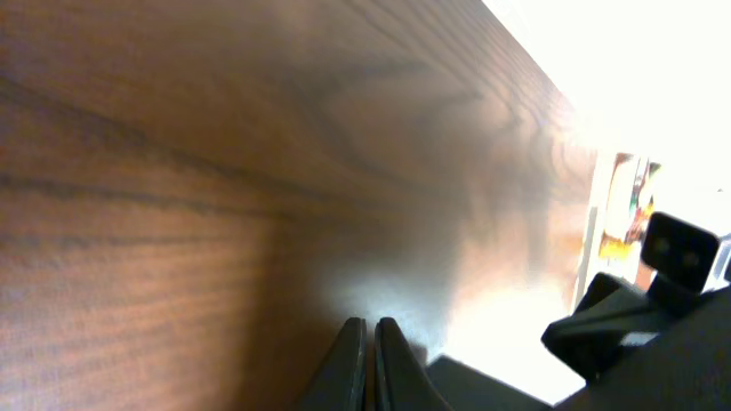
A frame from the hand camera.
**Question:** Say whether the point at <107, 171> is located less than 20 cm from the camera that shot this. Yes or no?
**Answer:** Yes

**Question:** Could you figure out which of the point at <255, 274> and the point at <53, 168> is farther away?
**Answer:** point at <255, 274>

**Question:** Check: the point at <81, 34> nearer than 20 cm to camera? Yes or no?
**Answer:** Yes

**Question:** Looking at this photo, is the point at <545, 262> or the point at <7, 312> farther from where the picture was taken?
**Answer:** point at <545, 262>

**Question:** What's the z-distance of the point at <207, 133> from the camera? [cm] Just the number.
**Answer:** 12.3

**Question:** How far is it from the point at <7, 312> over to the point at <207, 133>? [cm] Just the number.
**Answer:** 6.9

